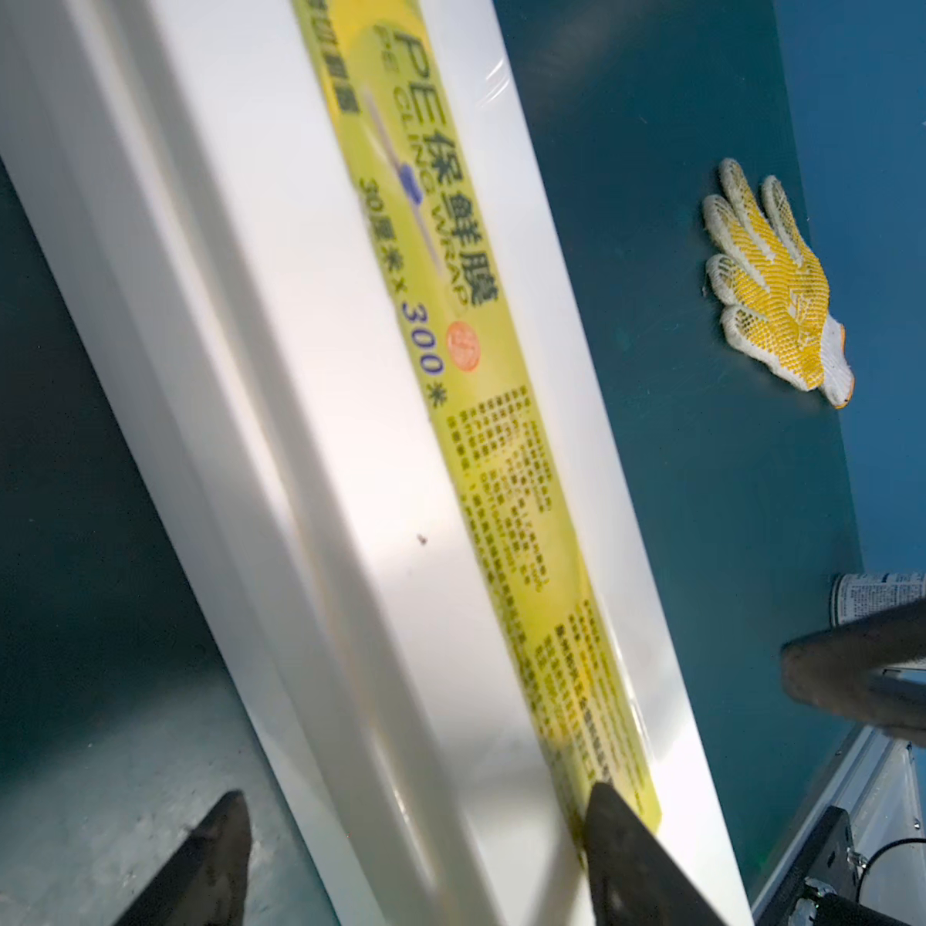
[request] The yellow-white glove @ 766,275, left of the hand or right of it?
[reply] Right, as far as I can tell.
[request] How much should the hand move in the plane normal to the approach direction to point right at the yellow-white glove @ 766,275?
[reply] Move 24.7 centimeters right and 4.9 centimeters up.
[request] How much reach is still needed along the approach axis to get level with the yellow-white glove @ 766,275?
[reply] Around 32.6 centimeters to go.
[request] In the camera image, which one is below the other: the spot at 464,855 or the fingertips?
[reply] In the camera image, the spot at 464,855 is below the fingertips.
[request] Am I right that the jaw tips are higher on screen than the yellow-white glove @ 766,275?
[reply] No.
